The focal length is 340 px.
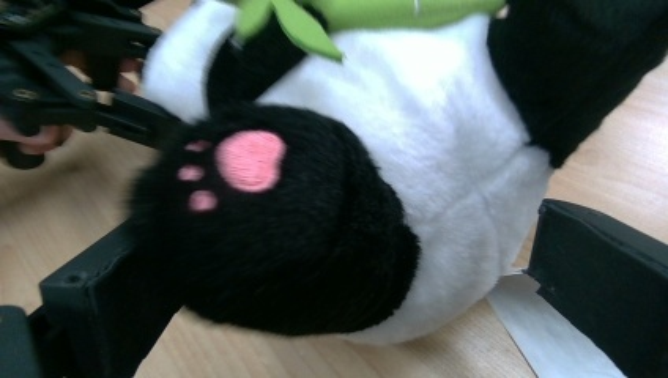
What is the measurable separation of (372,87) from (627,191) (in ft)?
0.551

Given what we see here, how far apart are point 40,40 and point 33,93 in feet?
0.174

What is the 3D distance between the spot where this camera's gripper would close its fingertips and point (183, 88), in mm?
114

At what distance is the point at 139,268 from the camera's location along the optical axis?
0.215 feet

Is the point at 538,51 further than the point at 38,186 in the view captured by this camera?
No

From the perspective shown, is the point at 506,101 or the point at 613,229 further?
the point at 506,101

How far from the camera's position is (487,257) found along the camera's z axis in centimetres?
10.7

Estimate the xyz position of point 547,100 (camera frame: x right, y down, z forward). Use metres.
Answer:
(0.062, -0.025, 0.098)

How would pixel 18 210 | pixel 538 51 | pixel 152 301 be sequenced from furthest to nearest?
pixel 18 210 > pixel 538 51 > pixel 152 301

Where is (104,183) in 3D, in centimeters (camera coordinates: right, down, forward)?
(-16.8, -0.4, 25.0)

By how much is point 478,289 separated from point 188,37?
0.574 feet

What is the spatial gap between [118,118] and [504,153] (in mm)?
170

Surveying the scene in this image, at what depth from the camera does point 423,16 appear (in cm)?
10.3

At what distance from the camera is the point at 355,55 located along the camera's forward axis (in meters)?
0.102

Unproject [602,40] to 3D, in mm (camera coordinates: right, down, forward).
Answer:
(66, -37, 84)

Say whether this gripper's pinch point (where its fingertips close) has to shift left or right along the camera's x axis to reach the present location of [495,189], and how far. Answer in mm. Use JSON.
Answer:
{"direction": "right", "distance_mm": 40}

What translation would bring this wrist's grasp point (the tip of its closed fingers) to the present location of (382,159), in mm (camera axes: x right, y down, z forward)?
(4, -14, -21)

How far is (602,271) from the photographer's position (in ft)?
0.230

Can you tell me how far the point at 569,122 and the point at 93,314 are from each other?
0.124m

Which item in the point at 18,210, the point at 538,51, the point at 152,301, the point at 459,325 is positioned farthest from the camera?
the point at 18,210

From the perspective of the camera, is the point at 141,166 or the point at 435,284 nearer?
the point at 435,284

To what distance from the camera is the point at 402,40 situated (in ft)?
0.333

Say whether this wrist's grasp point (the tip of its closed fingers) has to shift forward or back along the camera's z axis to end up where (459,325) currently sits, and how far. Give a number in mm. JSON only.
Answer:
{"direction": "forward", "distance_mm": 41}

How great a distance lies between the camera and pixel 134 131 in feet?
0.562

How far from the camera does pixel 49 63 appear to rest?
16.2cm

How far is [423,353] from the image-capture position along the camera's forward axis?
0.149 metres
